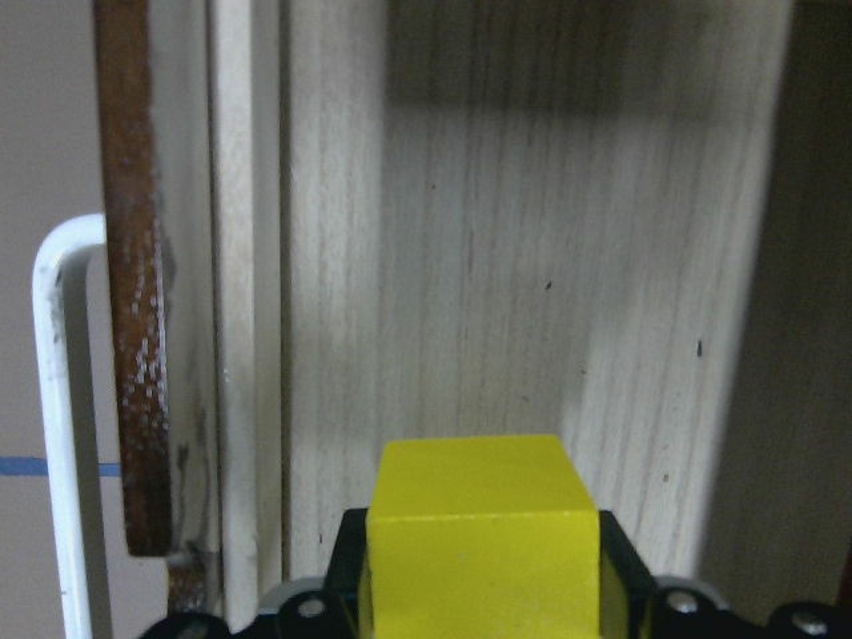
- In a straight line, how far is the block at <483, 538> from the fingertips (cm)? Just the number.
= 2.8
